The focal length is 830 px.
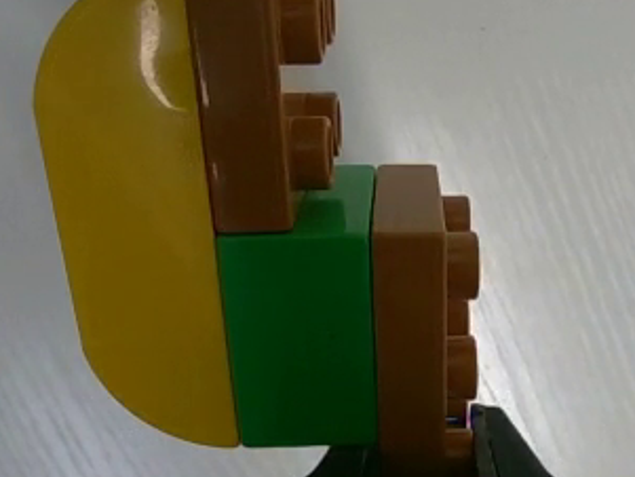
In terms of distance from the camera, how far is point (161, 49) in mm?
99

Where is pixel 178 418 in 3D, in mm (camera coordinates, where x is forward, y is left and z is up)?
(116, 19, -25)

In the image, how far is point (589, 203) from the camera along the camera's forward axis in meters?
0.230

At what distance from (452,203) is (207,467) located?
148mm

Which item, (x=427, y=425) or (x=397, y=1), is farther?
(x=397, y=1)

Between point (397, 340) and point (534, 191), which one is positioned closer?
point (397, 340)

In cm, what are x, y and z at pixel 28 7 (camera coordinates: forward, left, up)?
(22.3, 7.1, 5.7)

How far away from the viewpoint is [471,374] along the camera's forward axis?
114mm

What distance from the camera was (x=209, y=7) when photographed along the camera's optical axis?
96 millimetres

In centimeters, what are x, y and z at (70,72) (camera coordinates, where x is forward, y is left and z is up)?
(10.1, 2.8, 1.9)

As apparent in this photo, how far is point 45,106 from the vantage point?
102mm

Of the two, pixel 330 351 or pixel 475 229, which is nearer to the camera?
pixel 330 351

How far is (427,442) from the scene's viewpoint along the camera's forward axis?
0.114 m

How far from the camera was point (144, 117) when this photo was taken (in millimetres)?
101

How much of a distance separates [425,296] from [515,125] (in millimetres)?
134

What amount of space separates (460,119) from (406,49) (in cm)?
2.4

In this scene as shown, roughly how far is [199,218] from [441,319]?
0.033 meters

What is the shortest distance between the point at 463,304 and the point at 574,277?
131mm

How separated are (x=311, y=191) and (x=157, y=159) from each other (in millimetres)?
22

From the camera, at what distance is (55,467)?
240 mm

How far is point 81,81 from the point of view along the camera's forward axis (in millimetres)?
101
